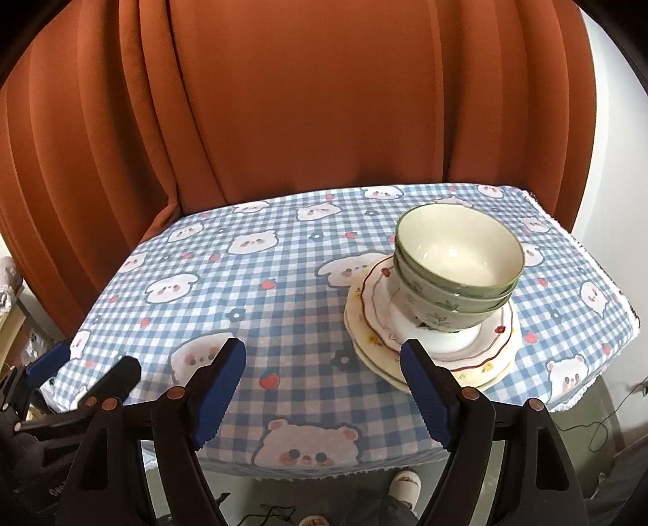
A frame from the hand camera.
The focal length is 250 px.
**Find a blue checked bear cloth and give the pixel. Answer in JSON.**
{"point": [243, 291]}

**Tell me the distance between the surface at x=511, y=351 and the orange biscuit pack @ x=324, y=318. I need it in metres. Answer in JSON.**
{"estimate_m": null}

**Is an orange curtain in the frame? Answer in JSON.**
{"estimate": true}

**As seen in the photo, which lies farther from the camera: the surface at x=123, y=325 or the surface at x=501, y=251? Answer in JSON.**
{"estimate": "surface at x=123, y=325"}

